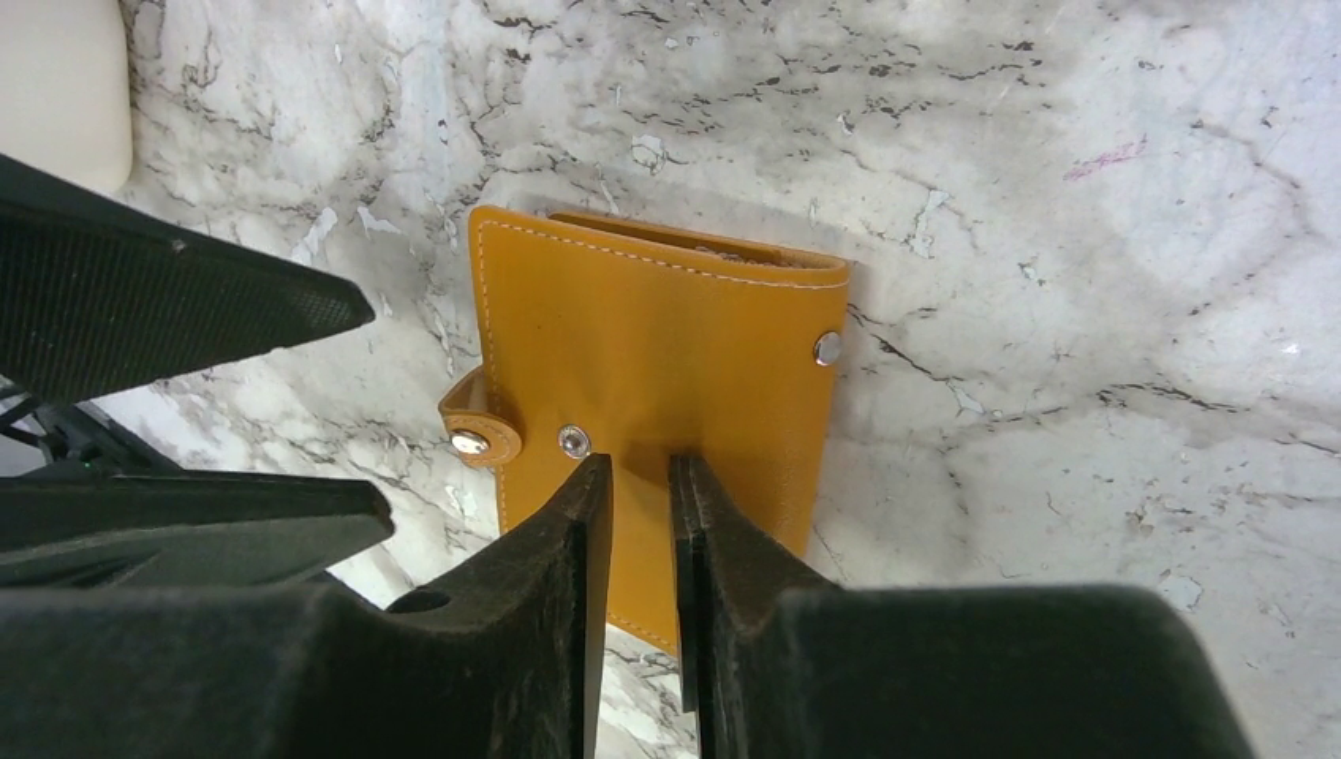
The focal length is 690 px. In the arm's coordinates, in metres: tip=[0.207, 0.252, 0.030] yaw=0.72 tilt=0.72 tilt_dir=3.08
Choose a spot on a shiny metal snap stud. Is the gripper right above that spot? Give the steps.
Shiny metal snap stud: at (574, 435)
Spot straight below the gripper: (651, 462)
Error right in the image ≈ -0.021 m
Error up in the image ≈ 0.002 m
Image right, in the arm's axes = (cos(yaw), sin(yaw)) = (cos(0.72), sin(0.72)) = (0.752, 0.659)
Image up, in the arm's axes = (-sin(yaw), cos(yaw)) = (-0.659, 0.752)
Move = error right × image right + error up × image up = -0.021 × (0.752, 0.659) + 0.002 × (-0.659, 0.752) = (-0.017, -0.012) m
New position = tip + move = (0.207, 0.252) + (-0.017, -0.012) = (0.190, 0.240) m
Distance to move = √((-0.017)² + (-0.012)²) = 0.021 m
Lined up (within 0.02 m)? 0.021 ≥ 0.02, so no
